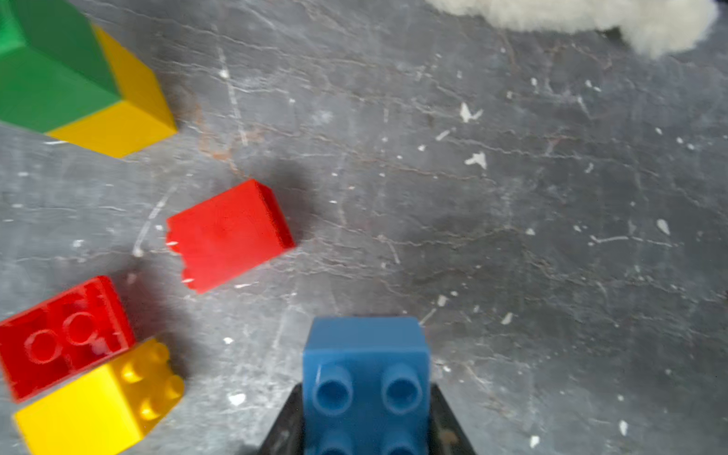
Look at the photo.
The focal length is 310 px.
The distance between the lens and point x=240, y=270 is 5 inches.
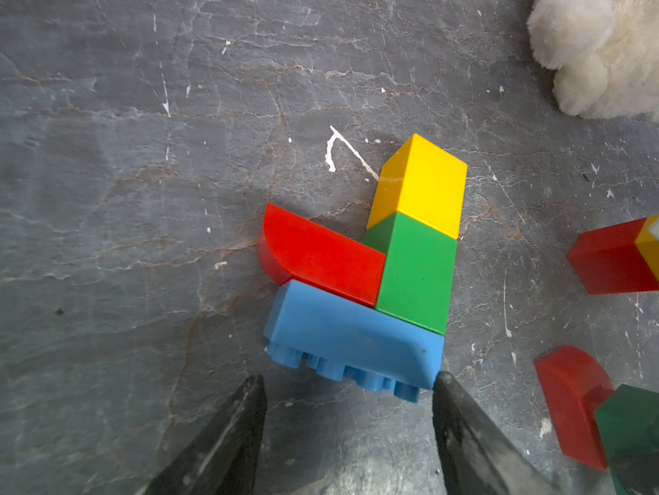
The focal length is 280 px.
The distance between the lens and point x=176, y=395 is 4 inches.
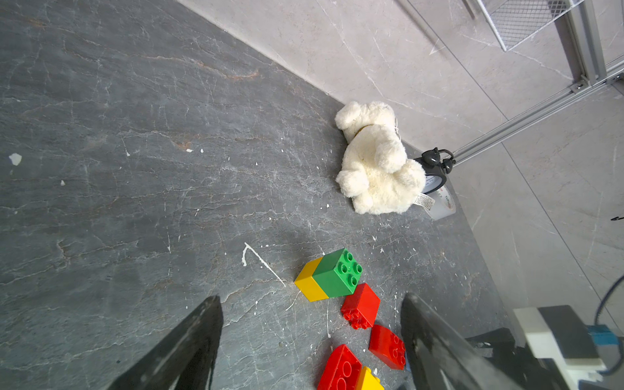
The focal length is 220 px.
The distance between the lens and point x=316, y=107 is 19 inches.
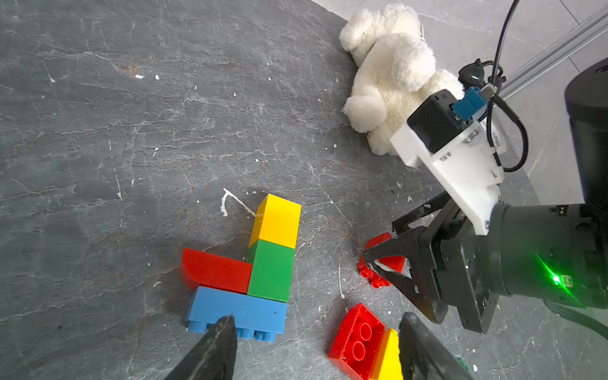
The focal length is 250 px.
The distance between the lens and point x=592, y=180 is 4 inches.
